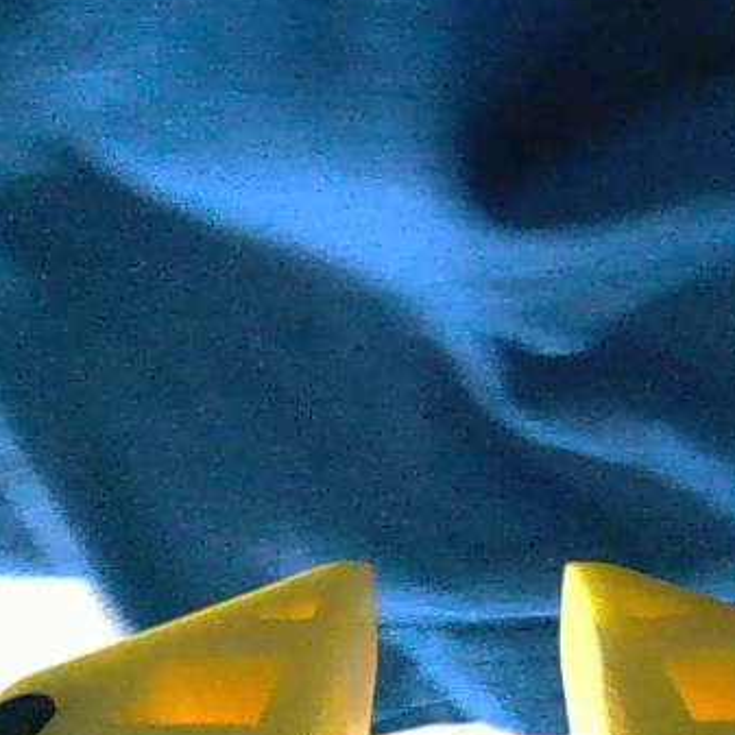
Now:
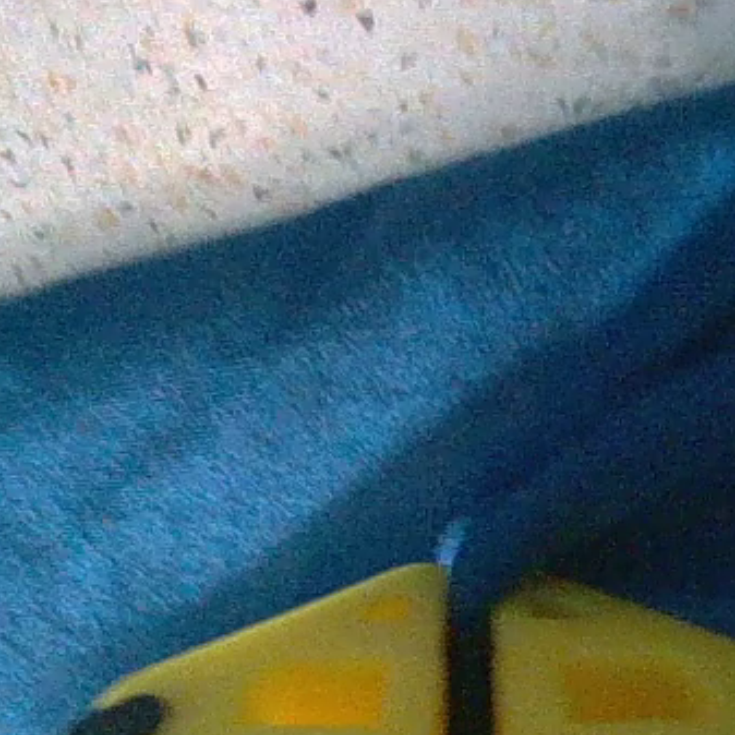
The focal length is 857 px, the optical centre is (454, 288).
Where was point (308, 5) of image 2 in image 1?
out of view
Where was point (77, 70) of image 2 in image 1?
out of view
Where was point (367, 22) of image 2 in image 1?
out of view
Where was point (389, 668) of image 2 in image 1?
on the gripper
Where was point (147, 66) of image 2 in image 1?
out of view
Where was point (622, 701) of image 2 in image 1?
on the gripper
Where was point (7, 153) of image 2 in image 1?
out of view
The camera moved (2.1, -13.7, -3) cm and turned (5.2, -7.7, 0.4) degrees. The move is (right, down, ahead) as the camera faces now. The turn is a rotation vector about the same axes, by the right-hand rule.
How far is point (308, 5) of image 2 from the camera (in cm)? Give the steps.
Same point in image 1: out of view, so can't triangulate
Estimated depth ~ 11.5 cm
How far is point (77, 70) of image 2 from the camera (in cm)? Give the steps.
Same point in image 1: out of view, so can't triangulate
Estimated depth ~ 13.0 cm
